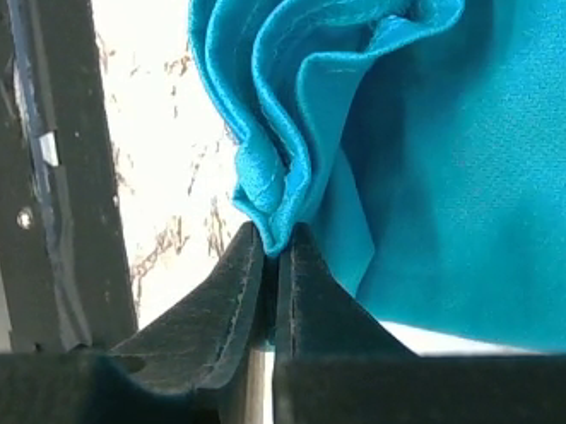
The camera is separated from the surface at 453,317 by 18.0 cm.
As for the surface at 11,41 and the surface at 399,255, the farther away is the surface at 11,41.
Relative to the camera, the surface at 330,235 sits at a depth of 16.6 cm.
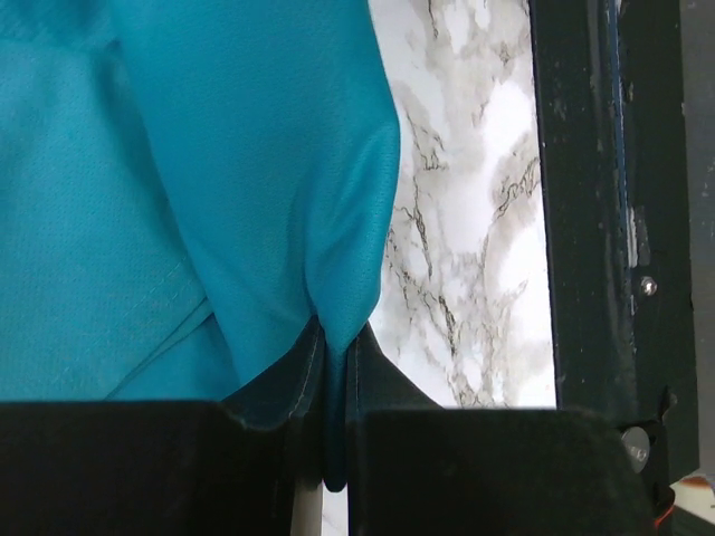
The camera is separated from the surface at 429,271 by 20.7 cm.
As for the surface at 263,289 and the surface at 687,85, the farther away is the surface at 687,85.
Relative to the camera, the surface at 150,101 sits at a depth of 13.5 cm.
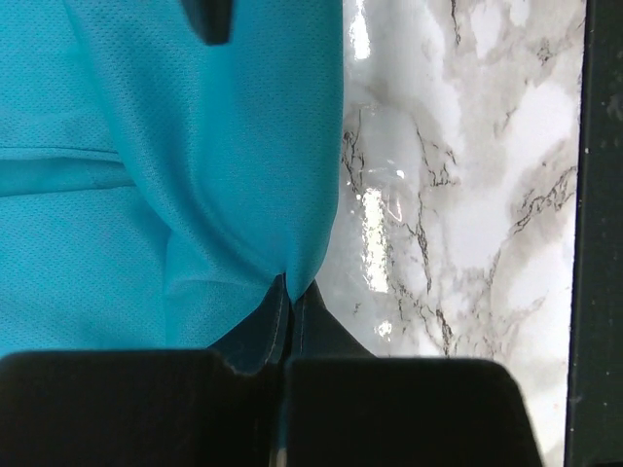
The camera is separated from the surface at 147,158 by 13.3 cm.
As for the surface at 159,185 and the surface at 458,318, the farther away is the surface at 458,318.
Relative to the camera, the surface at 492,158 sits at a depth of 17.7 cm.
